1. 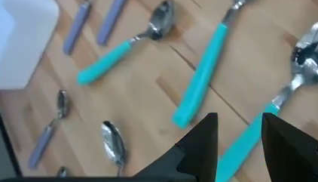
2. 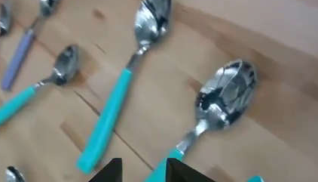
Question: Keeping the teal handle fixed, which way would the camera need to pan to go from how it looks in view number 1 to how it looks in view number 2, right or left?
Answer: right

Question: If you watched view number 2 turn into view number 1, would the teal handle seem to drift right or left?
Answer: right

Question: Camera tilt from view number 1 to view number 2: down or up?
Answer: up

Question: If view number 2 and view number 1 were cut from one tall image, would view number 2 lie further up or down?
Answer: up

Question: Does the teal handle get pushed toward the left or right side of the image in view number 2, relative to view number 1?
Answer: left

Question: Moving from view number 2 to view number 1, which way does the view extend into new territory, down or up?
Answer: down

